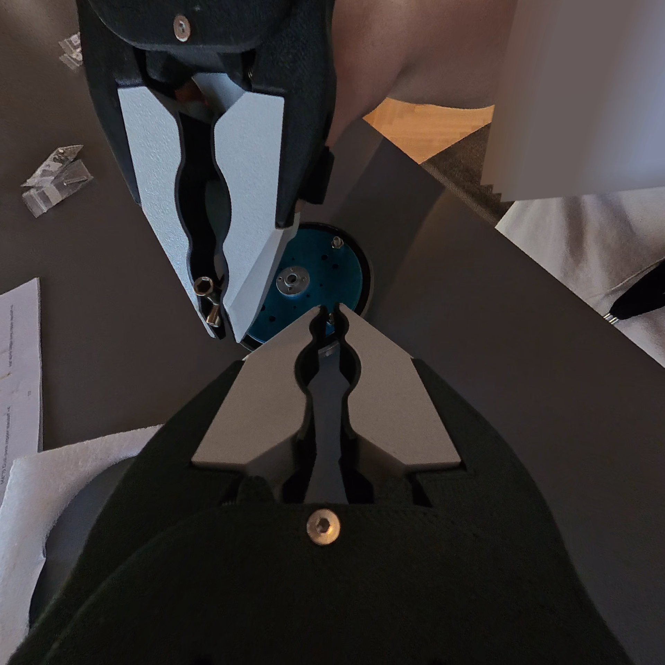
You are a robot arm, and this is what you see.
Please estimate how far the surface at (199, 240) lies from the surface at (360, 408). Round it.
about 10 centimetres
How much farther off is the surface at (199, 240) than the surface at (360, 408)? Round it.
about 5 centimetres
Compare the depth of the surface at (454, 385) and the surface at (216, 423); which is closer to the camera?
the surface at (216, 423)
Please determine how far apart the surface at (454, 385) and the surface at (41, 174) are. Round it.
about 43 centimetres
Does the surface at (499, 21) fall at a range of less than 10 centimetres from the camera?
nope
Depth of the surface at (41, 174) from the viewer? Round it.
about 28 centimetres
